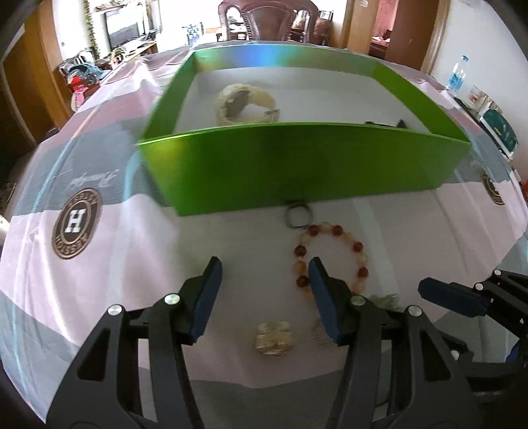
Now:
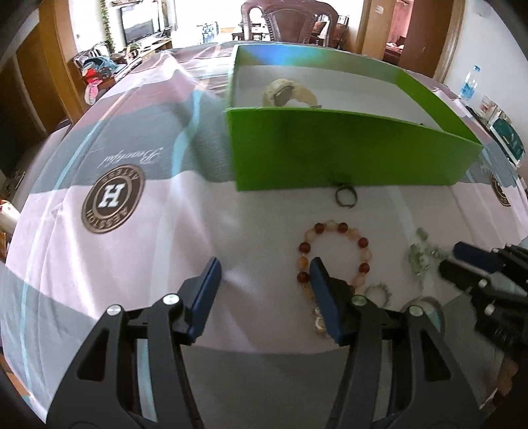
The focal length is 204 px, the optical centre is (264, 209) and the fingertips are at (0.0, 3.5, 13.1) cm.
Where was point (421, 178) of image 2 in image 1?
[400, 184]
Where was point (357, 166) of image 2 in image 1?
[321, 180]
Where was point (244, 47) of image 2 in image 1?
[200, 52]
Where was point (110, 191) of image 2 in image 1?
[74, 216]
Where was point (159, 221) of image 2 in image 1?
[112, 248]
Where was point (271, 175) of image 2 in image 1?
[218, 197]
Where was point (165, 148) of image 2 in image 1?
[120, 170]
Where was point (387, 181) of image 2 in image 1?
[359, 193]
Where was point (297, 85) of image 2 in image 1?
[254, 89]
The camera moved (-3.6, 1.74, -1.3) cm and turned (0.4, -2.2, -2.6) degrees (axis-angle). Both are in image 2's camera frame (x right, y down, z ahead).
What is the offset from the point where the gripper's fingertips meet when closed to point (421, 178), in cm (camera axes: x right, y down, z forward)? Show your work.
Match in image 1: (400, 184)
Lens distortion: too large to triangulate
Estimated depth ≈ 16.1 cm
Right of the camera ≈ 16.2 cm
Down from the camera ≈ -3.2 cm
From the fingertips = (right, down, depth) − fingertips = (16.2, -3.2, 16.1) − (0.0, 3.5, 13.1) = (16.2, -6.7, 3.0) cm
Is that point where the fingertips would close? no
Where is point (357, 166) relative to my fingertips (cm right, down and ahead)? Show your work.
Match in image 1: (321, 180)
Lens distortion: too large to triangulate
Estimated depth ≈ 14.4 cm
Right of the camera ≈ 7.2 cm
Down from the camera ≈ -3.3 cm
From the fingertips = (right, down, depth) − fingertips = (7.2, -3.3, 14.4) − (0.0, 3.5, 13.1) = (7.2, -6.8, 1.3) cm
Is that point where the fingertips would close? no
